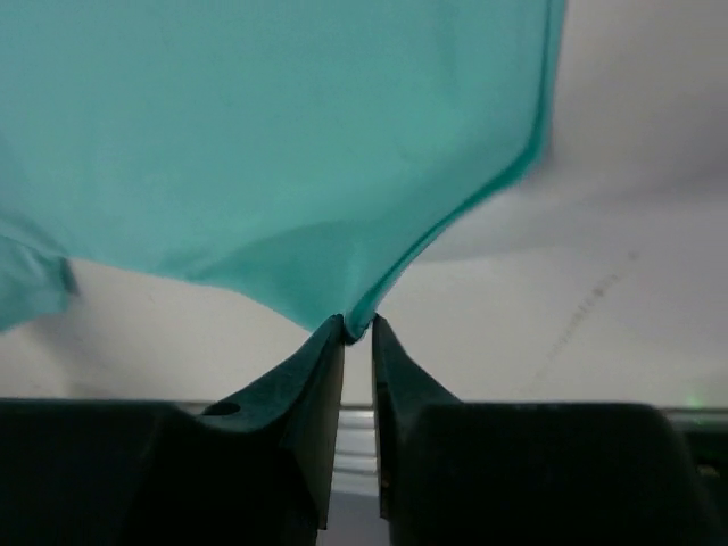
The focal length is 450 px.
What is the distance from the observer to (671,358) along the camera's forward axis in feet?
0.646

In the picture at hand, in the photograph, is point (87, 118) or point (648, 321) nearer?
point (648, 321)

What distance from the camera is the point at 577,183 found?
17.7 cm

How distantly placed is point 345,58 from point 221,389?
29.6 cm

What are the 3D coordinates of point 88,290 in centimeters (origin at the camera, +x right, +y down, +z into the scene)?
(-25.2, 1.8, 39.2)

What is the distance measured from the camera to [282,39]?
19.5 centimetres

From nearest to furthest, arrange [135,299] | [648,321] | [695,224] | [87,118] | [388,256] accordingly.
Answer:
[695,224]
[648,321]
[388,256]
[87,118]
[135,299]

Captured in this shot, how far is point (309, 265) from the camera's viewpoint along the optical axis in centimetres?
26.0

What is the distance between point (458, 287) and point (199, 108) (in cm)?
16.4

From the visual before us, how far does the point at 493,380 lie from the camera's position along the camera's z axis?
247mm

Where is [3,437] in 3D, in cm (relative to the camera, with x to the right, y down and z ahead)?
(-2.7, 1.2, 3.3)

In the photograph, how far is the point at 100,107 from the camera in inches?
10.47

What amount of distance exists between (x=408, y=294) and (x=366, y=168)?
7.2 centimetres

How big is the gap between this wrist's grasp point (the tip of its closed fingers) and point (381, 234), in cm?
8.8

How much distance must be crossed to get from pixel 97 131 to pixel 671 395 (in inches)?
13.87

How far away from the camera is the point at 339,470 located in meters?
0.361

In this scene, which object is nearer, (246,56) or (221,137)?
(246,56)

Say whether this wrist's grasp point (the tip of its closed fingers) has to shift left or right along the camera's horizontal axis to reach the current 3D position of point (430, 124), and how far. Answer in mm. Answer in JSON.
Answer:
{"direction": "right", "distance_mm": 29}

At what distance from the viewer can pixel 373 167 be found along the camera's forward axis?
0.209 metres

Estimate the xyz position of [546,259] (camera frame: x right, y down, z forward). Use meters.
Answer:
(0.077, -0.005, 0.199)

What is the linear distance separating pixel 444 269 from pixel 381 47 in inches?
4.13

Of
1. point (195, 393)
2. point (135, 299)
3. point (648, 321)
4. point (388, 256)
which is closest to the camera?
point (648, 321)

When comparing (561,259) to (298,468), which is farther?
(561,259)

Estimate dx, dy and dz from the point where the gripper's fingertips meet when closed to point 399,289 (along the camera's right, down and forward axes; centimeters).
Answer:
(2.0, -0.8, 9.4)

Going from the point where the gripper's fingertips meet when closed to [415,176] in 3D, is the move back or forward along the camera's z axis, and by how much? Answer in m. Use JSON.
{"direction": "forward", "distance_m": 0.053}

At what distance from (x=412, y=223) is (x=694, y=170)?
0.114 metres

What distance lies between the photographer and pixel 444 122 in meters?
0.184
